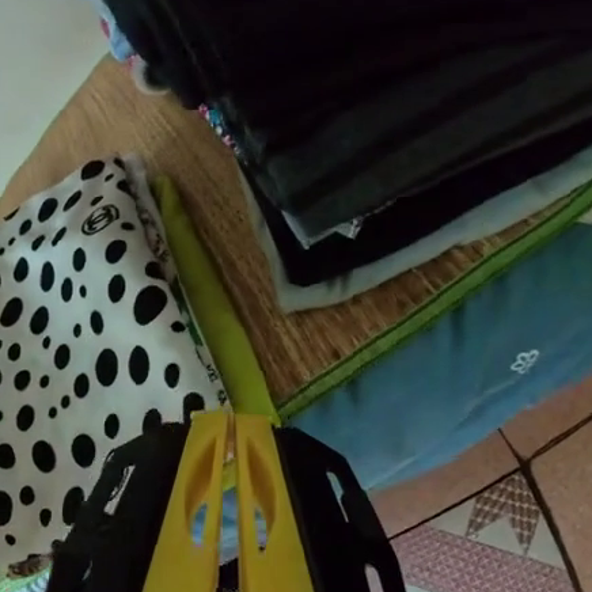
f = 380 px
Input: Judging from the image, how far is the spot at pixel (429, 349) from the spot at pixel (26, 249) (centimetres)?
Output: 42.2 centimetres
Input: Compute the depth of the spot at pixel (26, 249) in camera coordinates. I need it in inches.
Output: 14.7 inches
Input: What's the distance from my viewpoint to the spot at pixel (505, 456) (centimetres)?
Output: 69.4 centimetres
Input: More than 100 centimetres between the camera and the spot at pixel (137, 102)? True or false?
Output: False
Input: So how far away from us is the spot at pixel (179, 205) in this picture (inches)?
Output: 16.0 inches
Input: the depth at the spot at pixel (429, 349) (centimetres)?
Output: 26.7 centimetres
